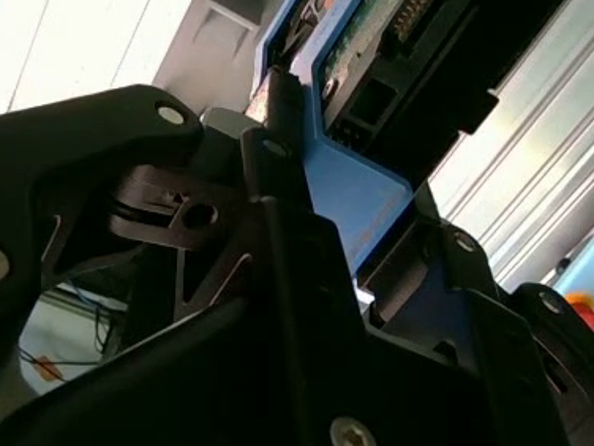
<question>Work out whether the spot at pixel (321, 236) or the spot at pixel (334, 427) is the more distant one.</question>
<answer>the spot at pixel (321, 236)</answer>
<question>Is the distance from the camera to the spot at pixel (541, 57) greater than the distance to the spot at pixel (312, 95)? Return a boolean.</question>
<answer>true</answer>
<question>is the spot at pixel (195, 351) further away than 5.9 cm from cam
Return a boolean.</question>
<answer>true</answer>
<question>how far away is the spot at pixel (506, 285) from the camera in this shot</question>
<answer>58.0 cm</answer>
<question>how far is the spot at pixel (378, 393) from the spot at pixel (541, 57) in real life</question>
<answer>44.2 cm</answer>
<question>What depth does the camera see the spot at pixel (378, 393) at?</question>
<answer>7.4 cm</answer>
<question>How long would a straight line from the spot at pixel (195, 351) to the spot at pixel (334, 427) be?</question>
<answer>1.9 cm</answer>
